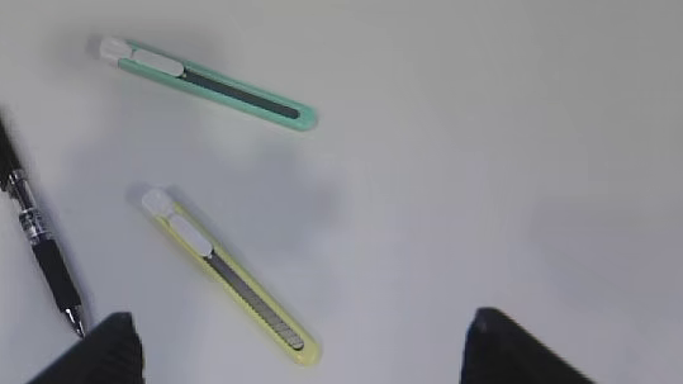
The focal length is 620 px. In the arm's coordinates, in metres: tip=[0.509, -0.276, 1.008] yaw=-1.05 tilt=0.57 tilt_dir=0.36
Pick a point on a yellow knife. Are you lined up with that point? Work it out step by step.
Yellow knife: pixel (227, 275)
Going straight down, the gripper lands at: (252, 300)
Gap right in the picture ≈ -0.014 m
Gap up in the picture ≈ 0.012 m
Picture right, in the arm's axes = (cos(yaw), sin(yaw)) = (cos(-1.05), sin(-1.05)) = (0.498, -0.867)
Picture up, in the arm's axes = (-sin(yaw), cos(yaw)) = (0.867, 0.498)
Move = gap right * picture right + gap up * picture up = -0.014 * (0.498, -0.867) + 0.012 * (0.867, 0.498) = (0.003, 0.018) m
Goal = tip + move = (0.509, -0.276) + (0.003, 0.018) = (0.512, -0.258) m
Distance to move = sqrt(0.003^2 + 0.018^2) = 0.018 m
Lined up (within 0.02 m)? 0.018 < 0.02, so yes
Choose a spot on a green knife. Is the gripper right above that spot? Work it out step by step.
Green knife: pixel (209, 86)
Going straight down, the gripper lands at: (252, 300)
Gap right in the picture ≈ -0.025 m
Gap up in the picture ≈ 0.121 m
Picture right, in the arm's axes = (cos(yaw), sin(yaw)) = (cos(-1.05), sin(-1.05)) = (0.498, -0.867)
Picture up, in the arm's axes = (-sin(yaw), cos(yaw)) = (0.867, 0.498)
Move = gap right * picture right + gap up * picture up = -0.025 * (0.498, -0.867) + 0.121 * (0.867, 0.498) = (0.092, 0.082) m
Goal = tip + move = (0.509, -0.276) + (0.092, 0.082) = (0.601, -0.194) m
Distance to move = sqrt(0.092^2 + 0.082^2) = 0.123 m
Lined up (within 0.02 m)? 0.123 >= 0.02, so no
